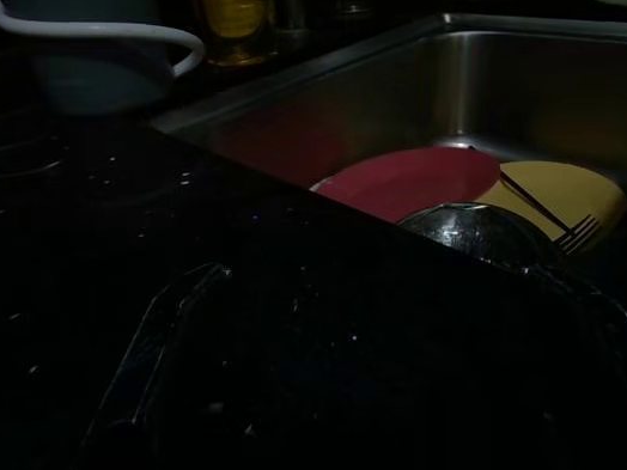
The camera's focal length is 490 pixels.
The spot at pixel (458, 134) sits 69cm from the camera.
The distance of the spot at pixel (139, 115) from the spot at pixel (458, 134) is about 46cm.
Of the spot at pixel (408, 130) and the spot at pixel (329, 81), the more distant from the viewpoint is the spot at pixel (408, 130).
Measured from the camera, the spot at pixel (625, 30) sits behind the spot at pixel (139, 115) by 13cm.
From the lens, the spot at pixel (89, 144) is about 36cm away.
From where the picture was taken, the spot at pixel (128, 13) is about 38cm away.
